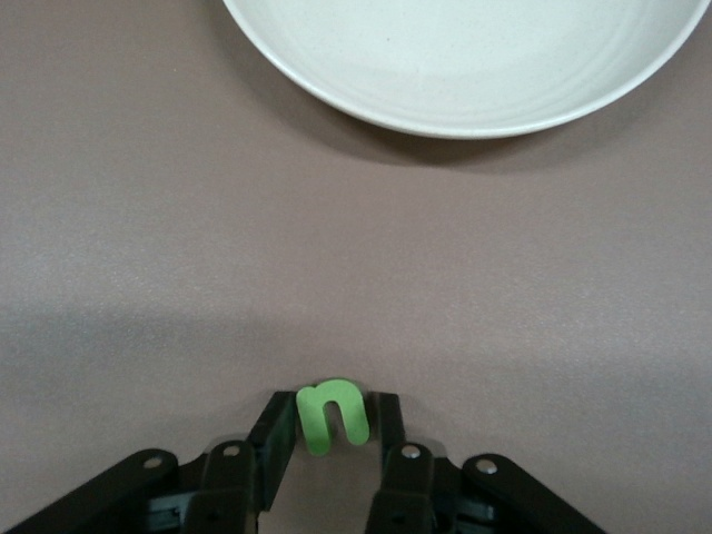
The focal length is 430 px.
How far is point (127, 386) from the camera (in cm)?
15.8
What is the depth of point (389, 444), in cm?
12.5
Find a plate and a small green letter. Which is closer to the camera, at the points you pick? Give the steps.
Plate: pixel (458, 69), depth: about 17.3 cm
Small green letter: pixel (342, 392), depth: about 15.1 cm
Depths: 15.1 < 17.3
Answer: small green letter
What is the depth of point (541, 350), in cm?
15.9
